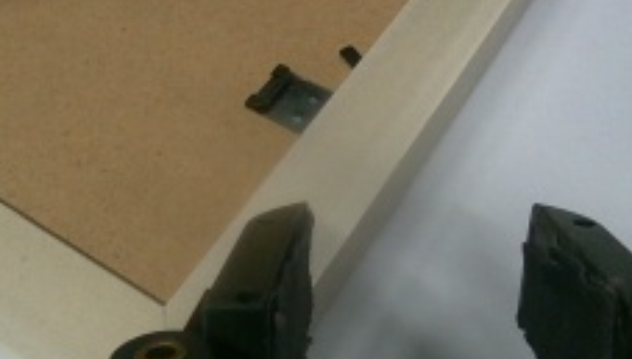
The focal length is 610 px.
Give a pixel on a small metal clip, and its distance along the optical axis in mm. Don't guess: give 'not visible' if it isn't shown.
(285, 96), 149 millimetres

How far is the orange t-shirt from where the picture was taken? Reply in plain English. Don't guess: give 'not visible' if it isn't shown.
not visible

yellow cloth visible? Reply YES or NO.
NO.

